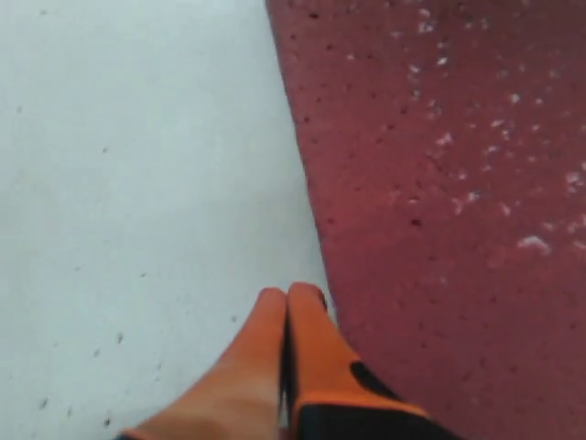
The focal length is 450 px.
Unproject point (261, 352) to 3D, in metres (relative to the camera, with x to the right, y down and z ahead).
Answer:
(-0.006, 0.028, 0.083)

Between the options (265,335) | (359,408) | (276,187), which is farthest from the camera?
(276,187)

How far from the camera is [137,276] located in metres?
0.167

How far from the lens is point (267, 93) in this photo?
0.532 feet

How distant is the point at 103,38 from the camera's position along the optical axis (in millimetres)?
172

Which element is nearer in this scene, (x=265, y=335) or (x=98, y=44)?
(x=265, y=335)

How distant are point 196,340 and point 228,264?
0.098 ft

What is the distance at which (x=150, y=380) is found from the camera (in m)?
0.165

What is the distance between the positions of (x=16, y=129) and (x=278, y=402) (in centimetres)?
15.9

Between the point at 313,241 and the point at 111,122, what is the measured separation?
0.289 feet

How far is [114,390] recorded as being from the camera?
0.544ft

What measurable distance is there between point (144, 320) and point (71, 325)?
0.028 m

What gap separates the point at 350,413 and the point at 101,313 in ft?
0.427

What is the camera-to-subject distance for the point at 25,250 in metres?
0.172

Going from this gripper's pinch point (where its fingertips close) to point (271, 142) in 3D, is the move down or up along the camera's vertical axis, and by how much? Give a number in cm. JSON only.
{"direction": "up", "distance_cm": 5.3}

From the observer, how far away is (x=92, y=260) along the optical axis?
169 millimetres

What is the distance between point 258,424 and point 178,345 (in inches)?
4.43

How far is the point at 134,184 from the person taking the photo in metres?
0.168

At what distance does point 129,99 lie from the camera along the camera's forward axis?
0.557 ft

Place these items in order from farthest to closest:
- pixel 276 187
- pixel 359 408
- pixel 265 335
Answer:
1. pixel 276 187
2. pixel 265 335
3. pixel 359 408

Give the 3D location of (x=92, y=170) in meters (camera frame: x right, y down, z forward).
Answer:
(-0.075, -0.012, 0.171)

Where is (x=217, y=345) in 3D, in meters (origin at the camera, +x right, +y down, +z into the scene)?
(-0.027, 0.052, 0.163)

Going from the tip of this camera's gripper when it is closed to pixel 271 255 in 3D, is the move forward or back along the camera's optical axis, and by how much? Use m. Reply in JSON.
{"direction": "forward", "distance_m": 0.041}

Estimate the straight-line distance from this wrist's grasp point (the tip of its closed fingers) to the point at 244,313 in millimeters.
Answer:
46

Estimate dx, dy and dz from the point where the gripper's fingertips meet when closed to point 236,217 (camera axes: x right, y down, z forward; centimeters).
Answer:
(-1.9, -2.6, 4.3)

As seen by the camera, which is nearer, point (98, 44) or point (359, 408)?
point (359, 408)
